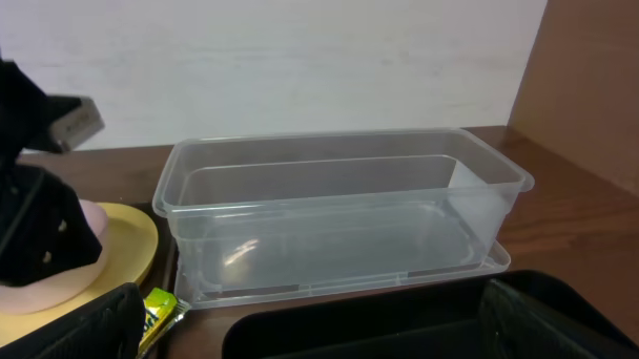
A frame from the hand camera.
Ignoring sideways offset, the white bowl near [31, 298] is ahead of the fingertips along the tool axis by 0.131 m.
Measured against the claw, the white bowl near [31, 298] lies left.
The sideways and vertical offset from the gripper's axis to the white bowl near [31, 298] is 0.216 m to the left and 0.119 m down.
